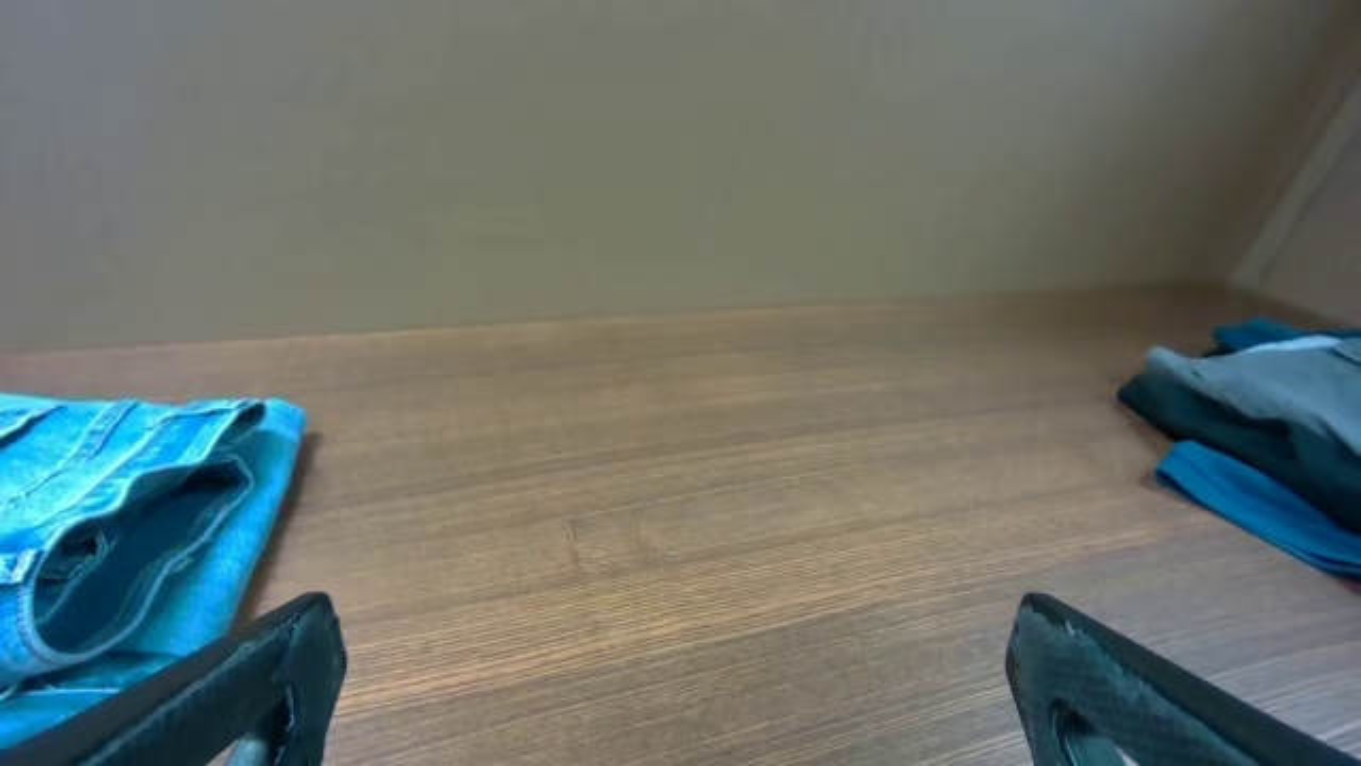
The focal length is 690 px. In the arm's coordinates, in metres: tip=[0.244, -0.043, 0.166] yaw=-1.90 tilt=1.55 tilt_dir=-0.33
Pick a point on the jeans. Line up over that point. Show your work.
Jeans: at (143, 486)
Spot straight below the gripper: below the image
Gap right in the image ≈ -0.222 m
Gap up in the image ≈ 0.169 m
Image right, in the arm's axes = (cos(yaw), sin(yaw)) = (cos(-1.90), sin(-1.90)) = (-0.323, -0.946)
Image up, in the arm's axes = (-sin(yaw), cos(yaw)) = (0.946, -0.323)
Move = gap right × image right + gap up × image up = -0.222 × (-0.323, -0.946) + 0.169 × (0.946, -0.323) = (0.232, 0.155) m
Goal = tip + move = (0.244, -0.043) + (0.232, 0.155) = (0.476, 0.112) m
Distance to move = √(0.232² + 0.155²) = 0.279 m
Already lined up (within 0.02 m)? 0.279 ≥ 0.02, so no
